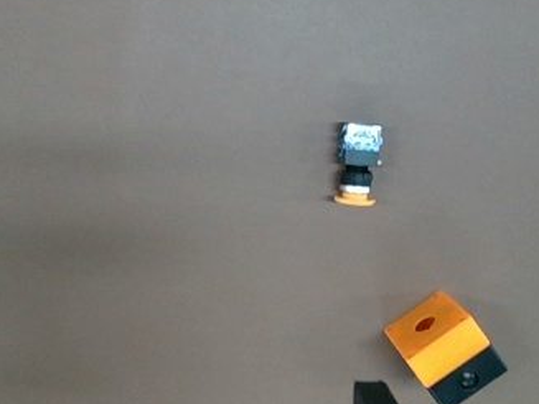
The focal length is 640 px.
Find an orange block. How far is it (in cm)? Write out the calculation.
Position in the image: (437, 337)
Edges: (406, 359), (468, 314)
Size in the image = √((468 − 406)² + (359 − 314)²) = 77 px
Physical size ≈ 7.0 cm
Distance from the camera = focal length × physical size / size in the image = 640 × 7.0 / 77 = 58.2 cm
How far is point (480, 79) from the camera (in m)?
0.61
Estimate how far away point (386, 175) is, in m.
0.62
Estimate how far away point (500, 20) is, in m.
0.60
